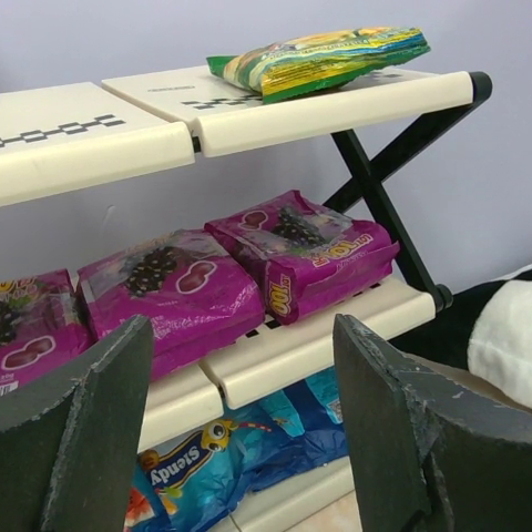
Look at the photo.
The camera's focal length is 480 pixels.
Which side of the green-yellow candy bag at pixel (x=318, y=61) are the gripper jaws on in the image, right or left? left
When the blue candy bag at pixel (x=201, y=468) is the comparison point, does the green-yellow candy bag at pixel (x=318, y=61) sit closer to the camera or farther from it? closer
Is the blue candy bag at pixel (x=201, y=468) positioned on the right or on the left of the green-yellow candy bag at pixel (x=318, y=61), as seen in the image? left
Find the blue candy bag at pixel (x=201, y=468) in the image. Is the purple bag at pixel (x=315, y=254) to the right or left of it? right
If the robot picked up the green-yellow candy bag at pixel (x=318, y=61), which way would it have to carry it in the image to reach the purple bag at pixel (x=315, y=254), down or up? down
is the blue candy bag at pixel (x=201, y=468) down or up from the purple bag at pixel (x=315, y=254) in the photo? one word answer down
After a forward step of 0.14 m, would the gripper's fingertips sit short of the purple bag at pixel (x=315, y=254)? Answer yes or no. Yes.
